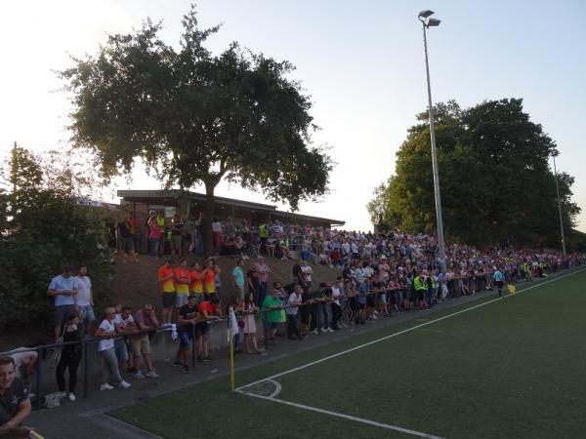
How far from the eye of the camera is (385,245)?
92.5 ft

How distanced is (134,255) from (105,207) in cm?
343

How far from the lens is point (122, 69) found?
15.6 metres

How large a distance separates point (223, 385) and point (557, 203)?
247 feet

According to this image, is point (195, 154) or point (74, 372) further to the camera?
point (195, 154)

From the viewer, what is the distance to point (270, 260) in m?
21.4

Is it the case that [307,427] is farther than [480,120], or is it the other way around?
[480,120]

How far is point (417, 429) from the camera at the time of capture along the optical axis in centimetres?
653

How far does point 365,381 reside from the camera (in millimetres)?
9125

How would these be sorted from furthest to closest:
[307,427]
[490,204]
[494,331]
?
[490,204], [494,331], [307,427]

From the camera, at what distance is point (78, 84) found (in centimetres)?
1570

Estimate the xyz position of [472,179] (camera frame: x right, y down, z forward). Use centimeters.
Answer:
(1693, -383, 4319)

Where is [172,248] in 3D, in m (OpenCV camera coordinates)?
(-4.67, 1.11, 17.69)

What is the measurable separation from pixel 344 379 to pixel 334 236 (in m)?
16.4

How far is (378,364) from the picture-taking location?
10.5 meters

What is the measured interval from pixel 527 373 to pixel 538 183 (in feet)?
153

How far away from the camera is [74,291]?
10039 millimetres

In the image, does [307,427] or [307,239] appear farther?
[307,239]

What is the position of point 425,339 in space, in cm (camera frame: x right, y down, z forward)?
(386, 352, 1334)

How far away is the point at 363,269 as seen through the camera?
19266 mm

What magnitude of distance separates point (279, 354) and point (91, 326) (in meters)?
4.91

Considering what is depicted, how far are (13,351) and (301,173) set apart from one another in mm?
13794

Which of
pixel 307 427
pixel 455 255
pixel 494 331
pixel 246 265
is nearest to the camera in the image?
pixel 307 427
